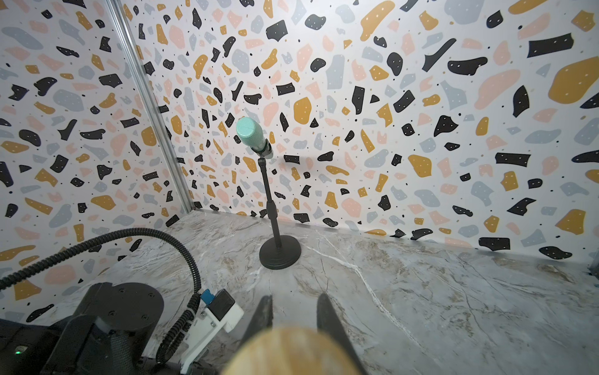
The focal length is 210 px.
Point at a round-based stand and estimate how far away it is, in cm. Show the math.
Location: (275, 258)
Endpoints: (259, 258), (300, 247)
Span in pixels = √((300 - 259)² + (258 - 247)²) = 42 px
Real span ≈ 11.2 cm
Depth = focal length · real span / span in pixels = 210 · 11.2 / 42 = 56.0 cm
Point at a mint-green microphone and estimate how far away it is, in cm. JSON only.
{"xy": [250, 134], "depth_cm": 37.4}
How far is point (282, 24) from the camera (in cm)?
51.3
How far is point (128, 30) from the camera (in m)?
0.685
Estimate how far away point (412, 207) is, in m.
0.552
